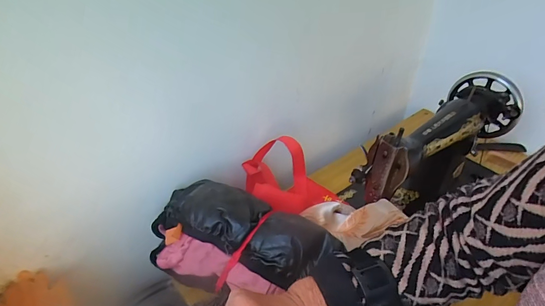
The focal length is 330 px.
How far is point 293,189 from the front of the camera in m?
0.692

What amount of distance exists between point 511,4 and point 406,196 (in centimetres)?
57.6

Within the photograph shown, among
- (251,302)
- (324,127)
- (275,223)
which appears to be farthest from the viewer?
(324,127)

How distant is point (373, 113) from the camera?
914 mm

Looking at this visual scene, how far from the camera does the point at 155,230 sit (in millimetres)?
515

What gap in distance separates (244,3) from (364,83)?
16.22 inches

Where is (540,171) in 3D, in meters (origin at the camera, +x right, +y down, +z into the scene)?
(0.210, 0.015, 0.256)

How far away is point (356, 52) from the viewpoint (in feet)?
2.158

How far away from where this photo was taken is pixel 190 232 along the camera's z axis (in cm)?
45.6

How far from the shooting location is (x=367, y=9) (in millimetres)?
527

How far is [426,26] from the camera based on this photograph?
727 millimetres

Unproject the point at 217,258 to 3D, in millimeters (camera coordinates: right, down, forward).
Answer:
(-76, 146, 451)

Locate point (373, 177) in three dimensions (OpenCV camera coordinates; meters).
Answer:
(0.171, 0.041, 0.556)

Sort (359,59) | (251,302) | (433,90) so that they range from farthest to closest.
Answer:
(433,90), (359,59), (251,302)

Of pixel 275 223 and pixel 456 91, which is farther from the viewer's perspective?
pixel 456 91

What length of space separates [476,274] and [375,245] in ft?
0.317

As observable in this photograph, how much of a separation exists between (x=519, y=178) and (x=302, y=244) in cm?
24.6

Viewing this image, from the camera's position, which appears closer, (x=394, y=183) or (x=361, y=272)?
(x=361, y=272)

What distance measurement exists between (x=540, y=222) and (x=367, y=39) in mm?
470

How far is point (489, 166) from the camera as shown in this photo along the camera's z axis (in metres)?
0.760

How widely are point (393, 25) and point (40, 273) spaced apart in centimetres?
71.7

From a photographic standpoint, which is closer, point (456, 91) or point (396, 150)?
point (396, 150)

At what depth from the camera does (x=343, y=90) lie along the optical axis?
77.4 cm
